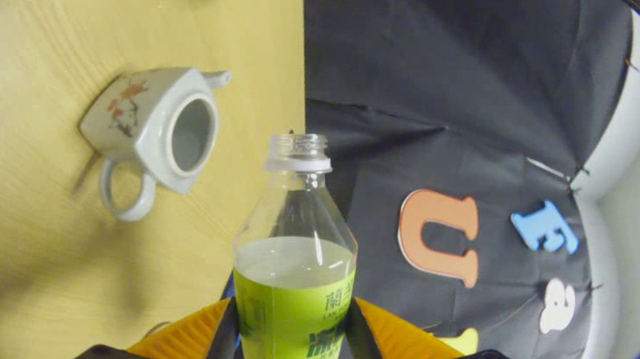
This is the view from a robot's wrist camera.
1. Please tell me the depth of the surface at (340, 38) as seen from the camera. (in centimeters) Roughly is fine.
86
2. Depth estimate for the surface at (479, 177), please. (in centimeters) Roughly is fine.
100
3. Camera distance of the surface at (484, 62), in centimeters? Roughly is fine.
84
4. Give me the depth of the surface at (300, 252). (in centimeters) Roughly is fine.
12
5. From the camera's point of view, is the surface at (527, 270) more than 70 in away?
no
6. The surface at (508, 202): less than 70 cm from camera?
no
